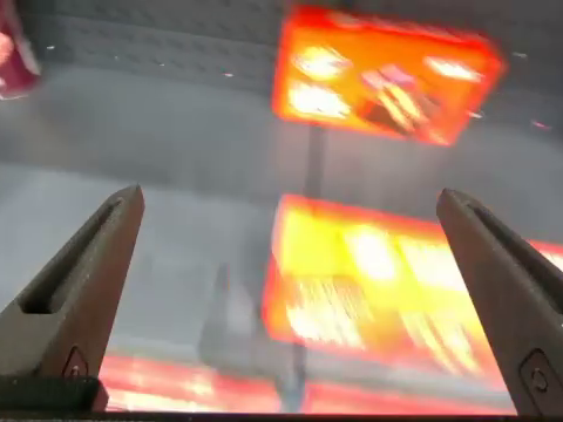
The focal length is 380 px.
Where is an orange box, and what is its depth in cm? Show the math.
Location: (378, 76)
Edges: (378, 131), (397, 24)
Apparent span = √((397 - 378)² + (131 - 24)²) = 109 px
True span ≈ 10.9 cm
Depth = focal length × true span / apparent span = 380 × 10.9 / 109 = 38.0 cm
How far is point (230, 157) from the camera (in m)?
0.39
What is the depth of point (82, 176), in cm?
36.0
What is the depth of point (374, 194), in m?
0.38
